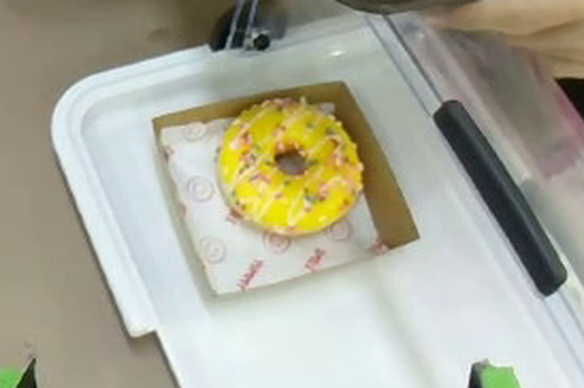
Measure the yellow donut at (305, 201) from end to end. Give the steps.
Physical span ≈ 9.3 cm
Endpoints: (218, 166), (361, 166)
Span in pixels = 361 - 218 = 143 px
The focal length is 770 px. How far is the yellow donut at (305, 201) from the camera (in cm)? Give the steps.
Depth = focal length * physical span / span in pixels = 770 * 9.3 / 143 = 50.1 cm
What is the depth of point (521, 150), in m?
0.33
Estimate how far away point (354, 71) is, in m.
0.57
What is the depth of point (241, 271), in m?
0.48
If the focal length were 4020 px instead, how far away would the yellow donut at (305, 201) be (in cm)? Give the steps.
Depth = focal length * physical span / span in pixels = 4020 * 9.3 / 143 = 261.4 cm
